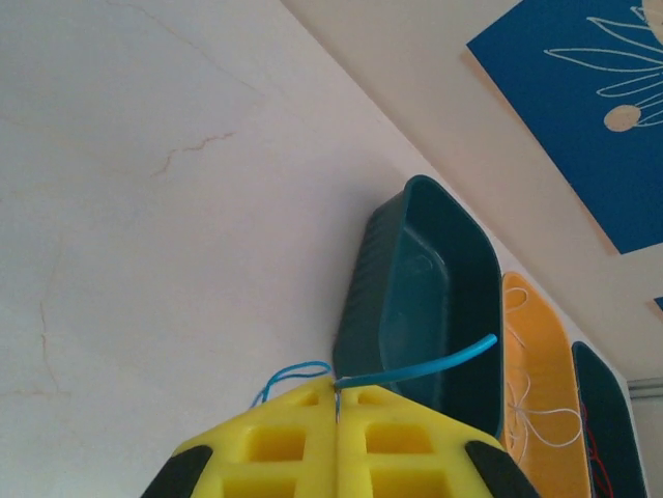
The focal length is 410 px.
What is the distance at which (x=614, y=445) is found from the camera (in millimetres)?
557

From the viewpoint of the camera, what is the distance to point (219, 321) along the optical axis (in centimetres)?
28.0

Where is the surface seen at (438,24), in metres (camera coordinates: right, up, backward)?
(0.120, 0.252, -0.456)

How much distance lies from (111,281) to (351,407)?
21.5 cm

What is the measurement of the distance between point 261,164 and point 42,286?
194 mm

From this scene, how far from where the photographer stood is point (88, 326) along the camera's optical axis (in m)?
0.226

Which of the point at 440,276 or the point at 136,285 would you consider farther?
the point at 440,276

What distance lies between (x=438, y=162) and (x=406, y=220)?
0.559 feet

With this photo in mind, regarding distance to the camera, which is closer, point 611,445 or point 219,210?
point 219,210

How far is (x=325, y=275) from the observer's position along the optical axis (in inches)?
14.31

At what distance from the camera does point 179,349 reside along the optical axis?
0.839 feet

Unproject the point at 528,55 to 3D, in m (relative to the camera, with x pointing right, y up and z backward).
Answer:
(0.222, 0.217, -0.455)

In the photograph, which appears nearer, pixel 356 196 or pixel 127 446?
pixel 127 446

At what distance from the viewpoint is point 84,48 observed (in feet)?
0.931

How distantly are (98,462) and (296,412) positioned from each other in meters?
0.193

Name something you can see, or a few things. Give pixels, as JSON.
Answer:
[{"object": "thin blue cable", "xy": [413, 367]}]

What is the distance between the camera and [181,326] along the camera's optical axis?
0.262 m

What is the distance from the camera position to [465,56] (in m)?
0.473
